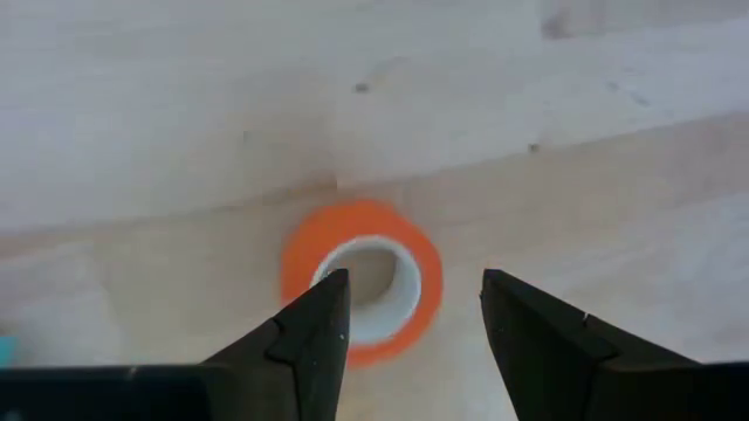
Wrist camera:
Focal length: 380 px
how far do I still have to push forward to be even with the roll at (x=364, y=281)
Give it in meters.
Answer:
0.048
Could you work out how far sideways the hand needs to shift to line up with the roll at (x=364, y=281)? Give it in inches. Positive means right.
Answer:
-0.6
